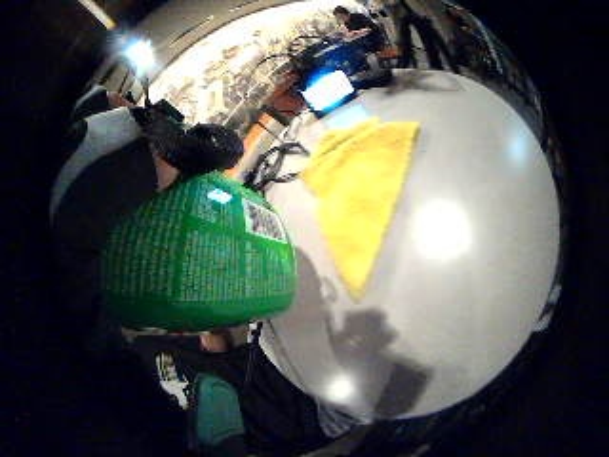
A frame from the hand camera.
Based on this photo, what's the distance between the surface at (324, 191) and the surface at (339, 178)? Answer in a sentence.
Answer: My estimate is 30 mm.
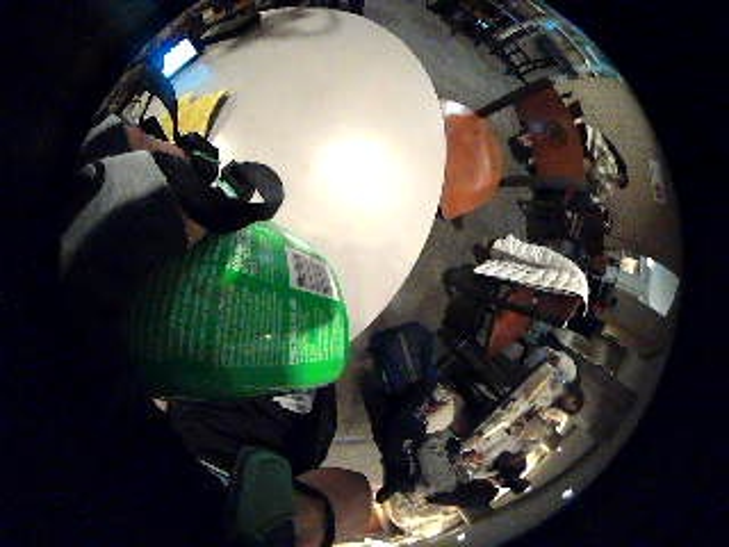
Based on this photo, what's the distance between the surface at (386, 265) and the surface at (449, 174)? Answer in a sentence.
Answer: My estimate is 488 mm.
